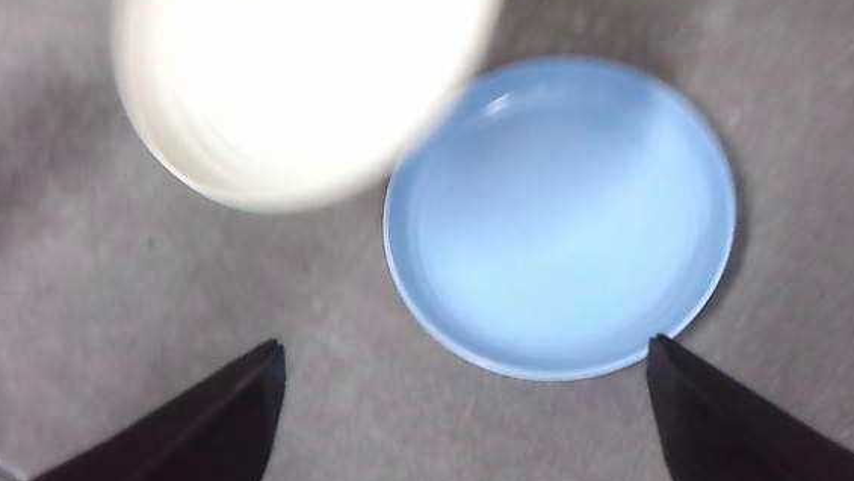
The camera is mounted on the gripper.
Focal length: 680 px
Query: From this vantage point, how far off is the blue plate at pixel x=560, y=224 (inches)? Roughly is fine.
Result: 16
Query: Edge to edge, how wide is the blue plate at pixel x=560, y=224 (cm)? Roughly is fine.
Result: 20
